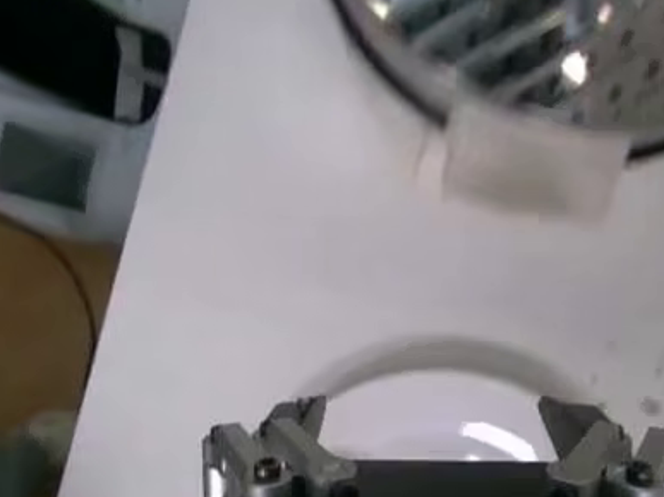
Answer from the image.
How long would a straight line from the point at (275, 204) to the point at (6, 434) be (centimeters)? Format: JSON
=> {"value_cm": 103.8}
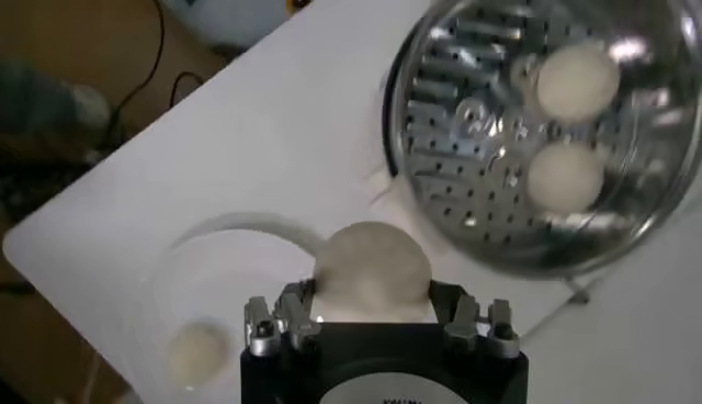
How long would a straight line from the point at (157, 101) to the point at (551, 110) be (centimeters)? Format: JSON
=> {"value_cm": 114.6}
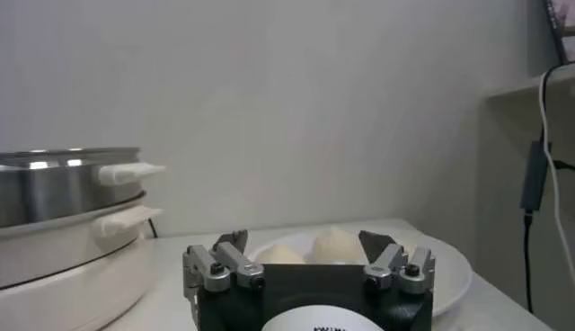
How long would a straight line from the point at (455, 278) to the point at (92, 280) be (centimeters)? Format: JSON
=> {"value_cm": 43.7}
